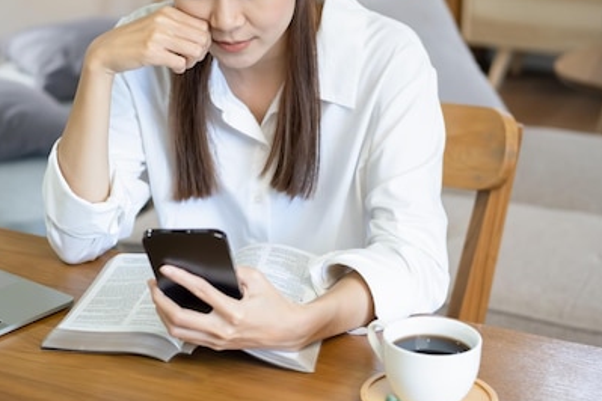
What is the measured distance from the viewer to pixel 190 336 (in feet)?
4.23

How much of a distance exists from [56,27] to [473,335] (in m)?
2.72

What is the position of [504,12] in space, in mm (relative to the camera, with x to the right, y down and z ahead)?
(829, -765, 5045)

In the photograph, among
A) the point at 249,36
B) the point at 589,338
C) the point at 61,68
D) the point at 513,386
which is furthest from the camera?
the point at 61,68

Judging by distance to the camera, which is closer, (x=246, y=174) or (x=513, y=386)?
(x=513, y=386)

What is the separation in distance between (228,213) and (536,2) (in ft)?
11.6

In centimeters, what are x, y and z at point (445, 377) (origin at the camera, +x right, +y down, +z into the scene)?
(13, 16, 115)

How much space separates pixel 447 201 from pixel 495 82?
2.40 m

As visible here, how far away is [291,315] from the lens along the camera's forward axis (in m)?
1.30

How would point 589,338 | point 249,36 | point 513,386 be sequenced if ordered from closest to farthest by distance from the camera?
1. point 513,386
2. point 249,36
3. point 589,338

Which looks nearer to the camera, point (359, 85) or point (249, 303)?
point (249, 303)

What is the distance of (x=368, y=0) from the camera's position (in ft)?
10.2

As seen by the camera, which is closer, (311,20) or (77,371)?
(77,371)

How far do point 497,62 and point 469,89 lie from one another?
213 centimetres

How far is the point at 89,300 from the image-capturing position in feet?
4.76

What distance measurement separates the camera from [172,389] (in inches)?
49.7

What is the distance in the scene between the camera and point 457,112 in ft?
5.77

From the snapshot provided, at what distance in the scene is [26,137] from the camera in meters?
2.99

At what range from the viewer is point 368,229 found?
5.05 ft

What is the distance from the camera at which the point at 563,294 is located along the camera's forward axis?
2.31 meters

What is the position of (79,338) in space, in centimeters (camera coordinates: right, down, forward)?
(-24, 15, 136)

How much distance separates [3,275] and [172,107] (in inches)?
12.5

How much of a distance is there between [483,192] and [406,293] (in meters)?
0.35
